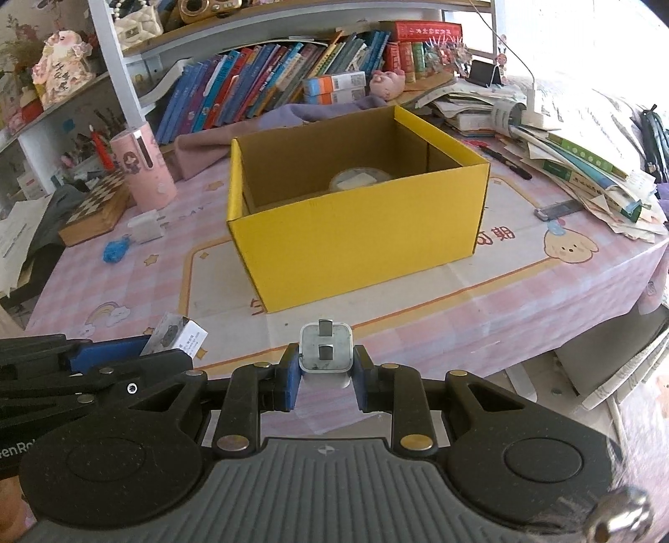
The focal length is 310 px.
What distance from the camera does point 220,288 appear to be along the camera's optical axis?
357mm

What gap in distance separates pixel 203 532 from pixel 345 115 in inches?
17.84

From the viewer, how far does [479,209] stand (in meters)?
0.288

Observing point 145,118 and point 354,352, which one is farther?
point 145,118

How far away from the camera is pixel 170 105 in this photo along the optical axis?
2.103 feet

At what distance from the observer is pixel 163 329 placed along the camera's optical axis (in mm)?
156

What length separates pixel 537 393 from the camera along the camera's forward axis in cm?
85.7

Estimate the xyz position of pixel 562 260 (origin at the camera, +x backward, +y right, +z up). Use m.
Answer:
(-0.308, 0.299, 0.023)

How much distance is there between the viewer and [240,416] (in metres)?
0.067

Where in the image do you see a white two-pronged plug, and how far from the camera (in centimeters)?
[326, 349], 12.3 centimeters

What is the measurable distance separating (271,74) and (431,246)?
2.076 feet

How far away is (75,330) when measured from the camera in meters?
0.343

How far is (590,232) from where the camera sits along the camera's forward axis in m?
0.333

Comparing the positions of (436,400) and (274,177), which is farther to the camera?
(274,177)

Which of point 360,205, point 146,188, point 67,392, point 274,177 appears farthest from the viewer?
point 146,188

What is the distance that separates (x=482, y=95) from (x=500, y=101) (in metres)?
0.051

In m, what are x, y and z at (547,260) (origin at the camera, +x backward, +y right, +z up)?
(-0.314, 0.275, 0.023)

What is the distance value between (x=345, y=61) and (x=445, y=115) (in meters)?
0.306
